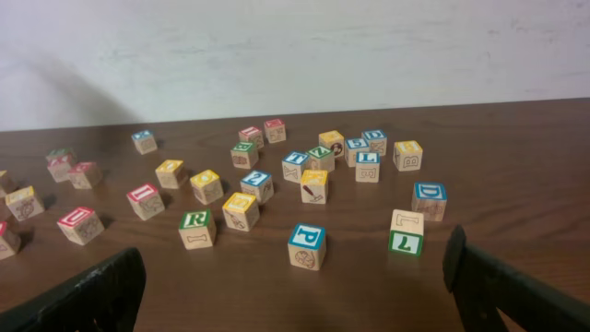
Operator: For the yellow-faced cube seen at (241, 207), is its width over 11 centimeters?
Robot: No.
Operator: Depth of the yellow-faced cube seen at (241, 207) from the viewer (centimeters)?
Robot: I'd say 33.2 centimeters.
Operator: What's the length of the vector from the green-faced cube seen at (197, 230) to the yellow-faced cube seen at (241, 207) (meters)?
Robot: Close to 0.051 meters.
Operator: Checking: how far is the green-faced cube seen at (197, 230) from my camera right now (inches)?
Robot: 12.4 inches from the camera.
